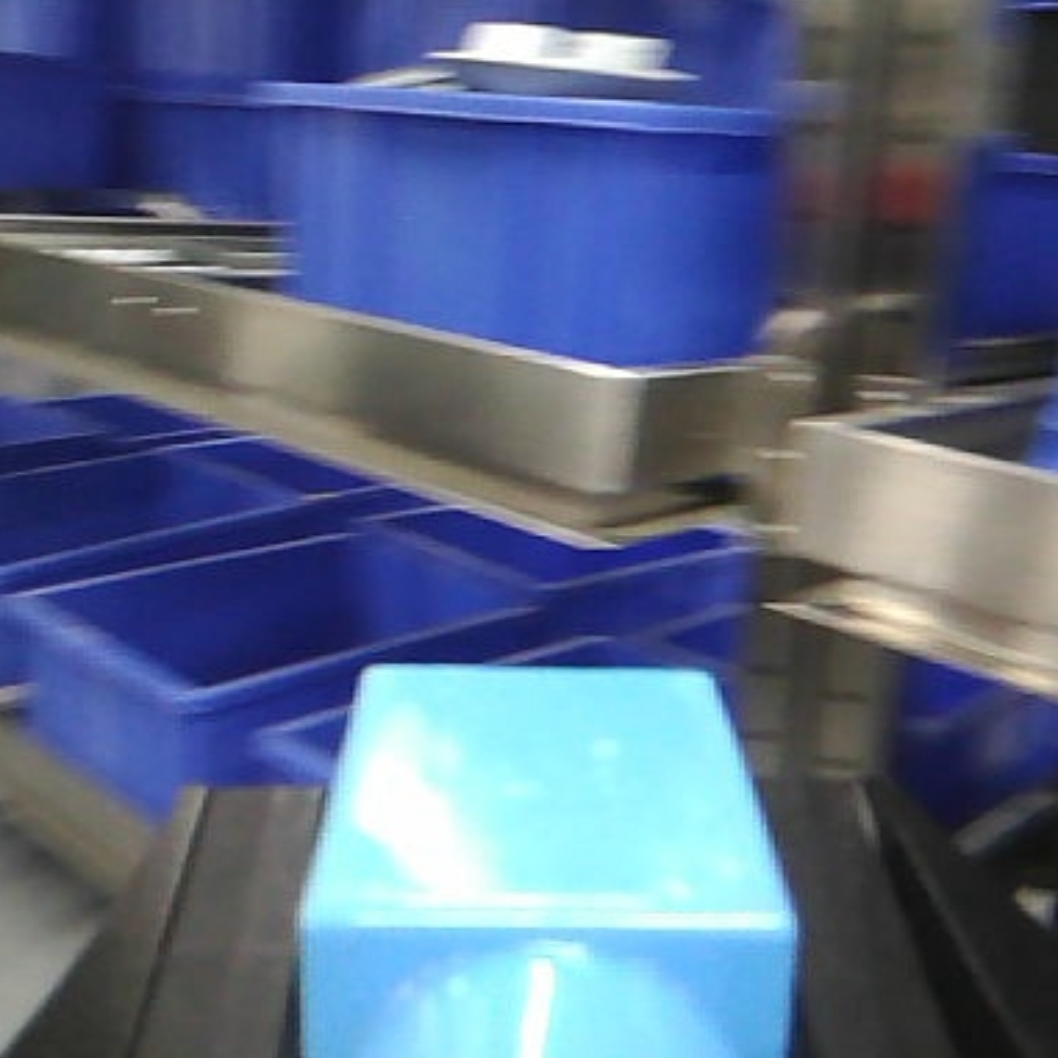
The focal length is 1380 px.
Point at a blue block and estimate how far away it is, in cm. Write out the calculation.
Pixel: (548, 931)
Edges: (304, 944), (795, 944)
Span in the image = 795 - 304 = 491 px
True span ≈ 3.1 cm
Depth = focal length × true span / span in the image = 1380 × 3.1 / 491 = 8.7 cm
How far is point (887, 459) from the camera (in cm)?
68.6
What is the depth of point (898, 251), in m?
0.800
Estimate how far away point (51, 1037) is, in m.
0.085
